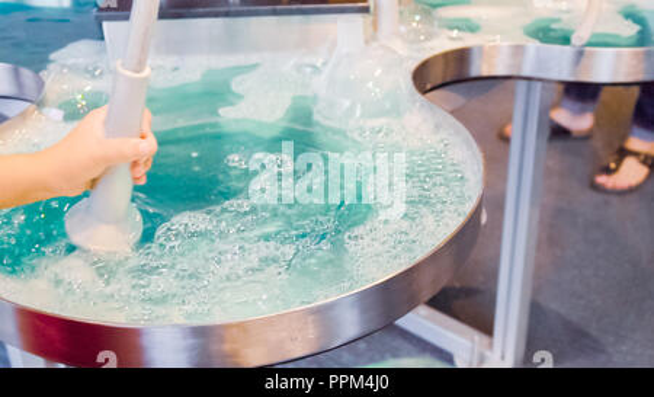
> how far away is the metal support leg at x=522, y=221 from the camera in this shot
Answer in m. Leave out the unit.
2.09
